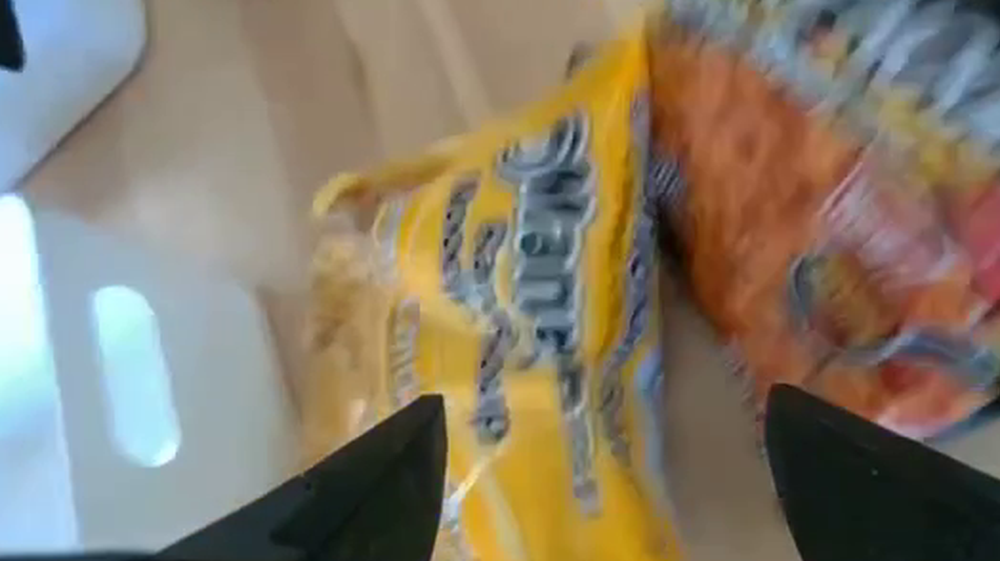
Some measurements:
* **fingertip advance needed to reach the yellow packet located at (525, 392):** 2.4cm.
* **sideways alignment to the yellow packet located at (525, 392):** Left: 1.4cm.
